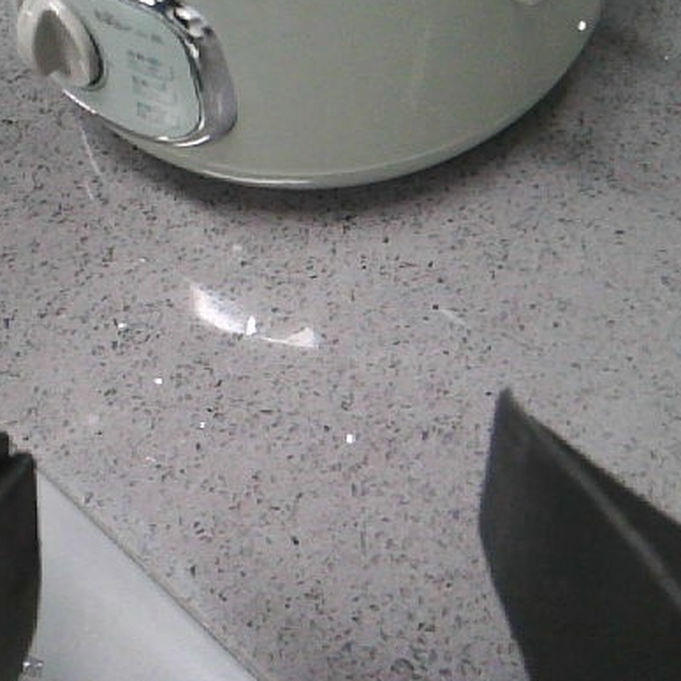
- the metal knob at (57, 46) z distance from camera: 297 mm.
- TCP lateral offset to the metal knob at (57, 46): 66 mm to the left.
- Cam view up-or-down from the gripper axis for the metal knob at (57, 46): Up.
